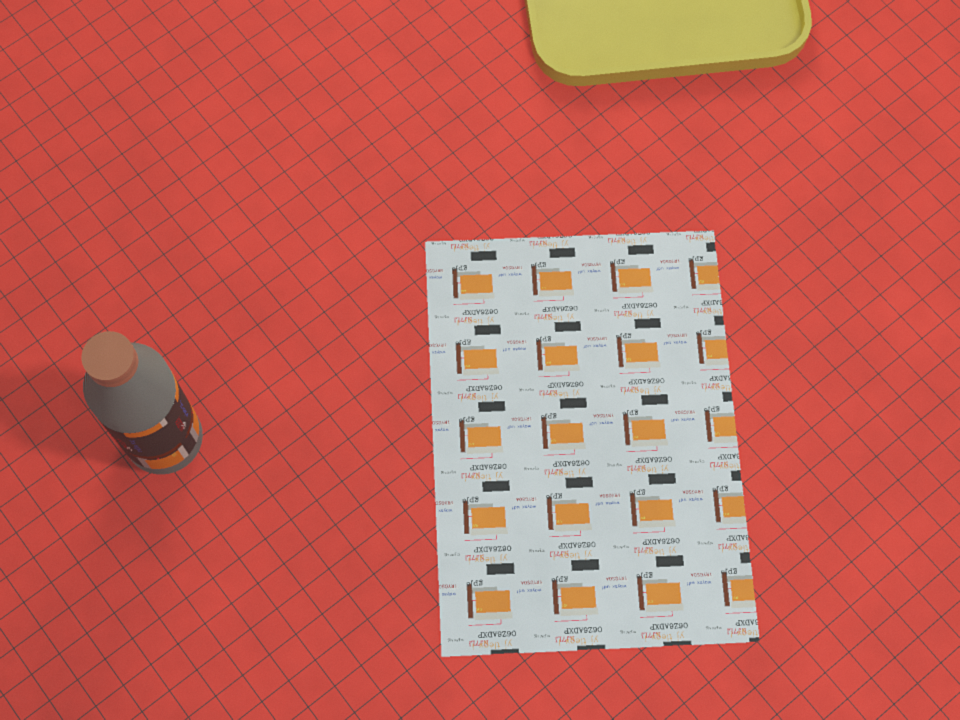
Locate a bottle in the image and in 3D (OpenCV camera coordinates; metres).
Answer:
(140,403), at (-0.203, 0.026, 0.861)

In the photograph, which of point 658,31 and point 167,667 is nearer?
point 167,667

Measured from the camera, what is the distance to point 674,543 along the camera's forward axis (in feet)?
3.18

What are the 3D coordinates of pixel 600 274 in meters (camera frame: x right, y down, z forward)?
(0.087, -0.062, 1.035)

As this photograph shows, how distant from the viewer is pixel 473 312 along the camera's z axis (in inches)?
40.29

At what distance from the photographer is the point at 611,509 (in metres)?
0.98

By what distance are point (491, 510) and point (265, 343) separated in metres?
0.20

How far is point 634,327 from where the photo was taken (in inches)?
40.22

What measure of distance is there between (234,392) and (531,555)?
235mm

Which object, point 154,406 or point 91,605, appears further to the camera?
point 91,605

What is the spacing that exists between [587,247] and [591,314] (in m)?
0.05

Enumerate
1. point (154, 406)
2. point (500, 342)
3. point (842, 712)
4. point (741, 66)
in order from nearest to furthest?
1. point (154, 406)
2. point (842, 712)
3. point (500, 342)
4. point (741, 66)

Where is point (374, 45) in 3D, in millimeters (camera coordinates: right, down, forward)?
(-80, -239, 1094)

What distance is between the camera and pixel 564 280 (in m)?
1.03

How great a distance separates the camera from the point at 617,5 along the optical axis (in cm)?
110.6

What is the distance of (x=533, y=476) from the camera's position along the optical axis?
98.4 centimetres

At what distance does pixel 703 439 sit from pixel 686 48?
0.31m

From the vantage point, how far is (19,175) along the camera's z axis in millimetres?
1054
